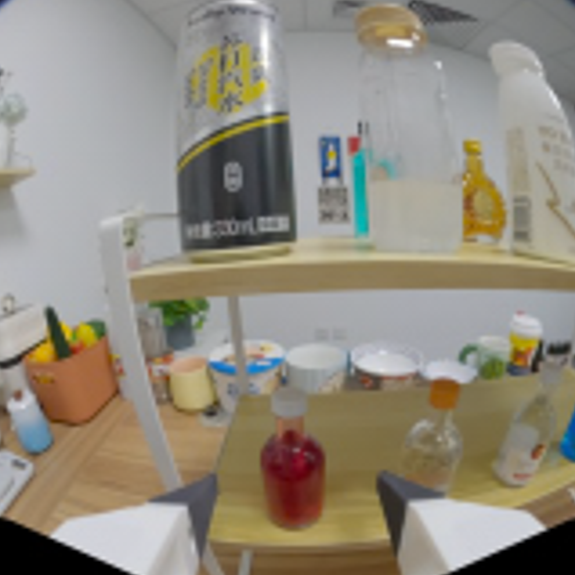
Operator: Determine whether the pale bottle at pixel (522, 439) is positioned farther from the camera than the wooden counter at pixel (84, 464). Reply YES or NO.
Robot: NO
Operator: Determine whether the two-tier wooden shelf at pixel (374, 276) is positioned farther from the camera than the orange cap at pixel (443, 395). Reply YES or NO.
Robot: NO
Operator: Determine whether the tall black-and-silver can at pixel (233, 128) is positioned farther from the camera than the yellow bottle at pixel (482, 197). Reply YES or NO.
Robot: NO
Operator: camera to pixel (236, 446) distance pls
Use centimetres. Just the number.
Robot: 25.1
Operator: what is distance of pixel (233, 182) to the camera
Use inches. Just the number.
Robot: 4.7
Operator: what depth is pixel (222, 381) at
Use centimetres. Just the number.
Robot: 53.5
